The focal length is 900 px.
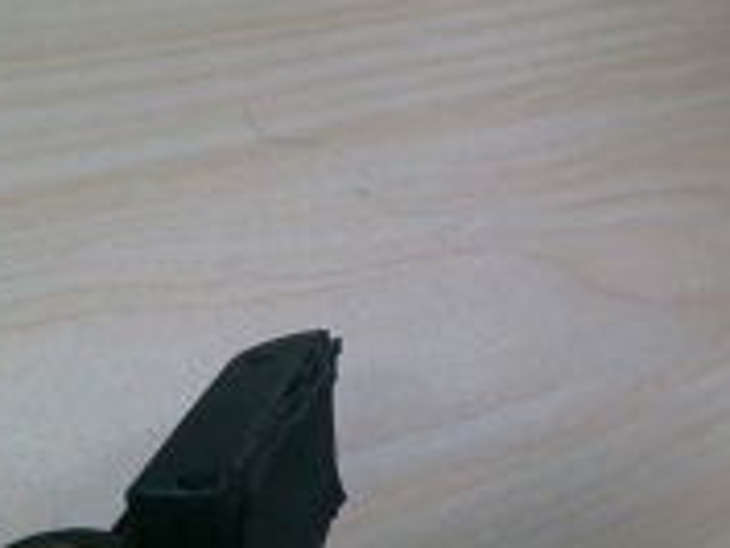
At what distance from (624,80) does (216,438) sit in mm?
124

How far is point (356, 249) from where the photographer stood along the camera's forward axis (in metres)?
0.148

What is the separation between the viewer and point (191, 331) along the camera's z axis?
0.139 m

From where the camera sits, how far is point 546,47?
0.175 metres

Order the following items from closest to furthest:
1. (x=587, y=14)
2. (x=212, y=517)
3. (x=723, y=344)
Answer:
(x=212, y=517), (x=723, y=344), (x=587, y=14)

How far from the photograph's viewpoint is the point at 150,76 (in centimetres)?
16.7

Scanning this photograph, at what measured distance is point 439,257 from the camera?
147 mm

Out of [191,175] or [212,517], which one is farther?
[191,175]

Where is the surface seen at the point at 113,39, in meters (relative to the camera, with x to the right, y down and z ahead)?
(-0.044, -0.041, 0.172)

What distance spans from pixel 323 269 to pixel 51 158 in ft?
0.161

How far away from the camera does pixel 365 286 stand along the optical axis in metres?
0.144

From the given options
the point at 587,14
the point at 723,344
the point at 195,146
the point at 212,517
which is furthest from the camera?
the point at 587,14

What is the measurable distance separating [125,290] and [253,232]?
2.2cm

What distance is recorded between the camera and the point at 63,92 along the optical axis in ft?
0.540

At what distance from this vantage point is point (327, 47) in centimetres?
17.3

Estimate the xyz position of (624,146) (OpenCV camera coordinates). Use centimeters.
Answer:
(4.8, -2.3, 16.2)

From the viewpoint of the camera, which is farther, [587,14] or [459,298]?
[587,14]

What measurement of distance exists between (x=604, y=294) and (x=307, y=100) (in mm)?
63

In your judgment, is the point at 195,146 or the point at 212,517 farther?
the point at 195,146

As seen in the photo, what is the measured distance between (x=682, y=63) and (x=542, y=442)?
0.089 meters

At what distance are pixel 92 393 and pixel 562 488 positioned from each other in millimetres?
69

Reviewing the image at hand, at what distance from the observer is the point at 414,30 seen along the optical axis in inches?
6.94

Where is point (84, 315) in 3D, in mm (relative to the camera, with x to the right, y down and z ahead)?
(-41, 7, 140)
